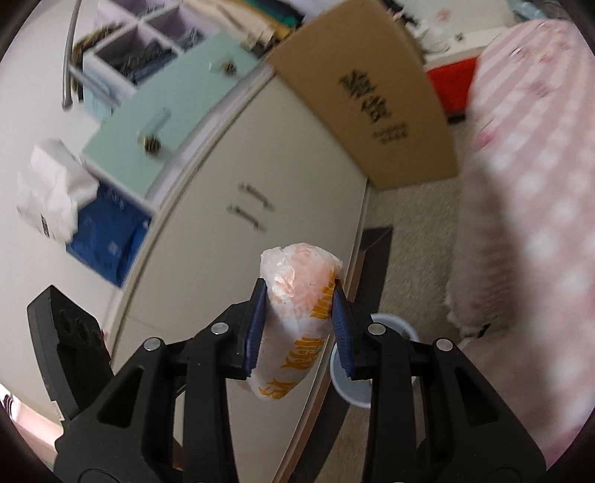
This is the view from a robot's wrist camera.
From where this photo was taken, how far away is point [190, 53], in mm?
The depth is 559 millimeters.
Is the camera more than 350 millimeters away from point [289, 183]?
yes
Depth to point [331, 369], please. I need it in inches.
It's about 20.7 inches away.
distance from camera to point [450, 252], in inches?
Roughly 27.8 inches.
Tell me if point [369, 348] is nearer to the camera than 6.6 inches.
yes
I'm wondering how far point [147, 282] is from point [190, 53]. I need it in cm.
Straight line: 74.8 centimeters.
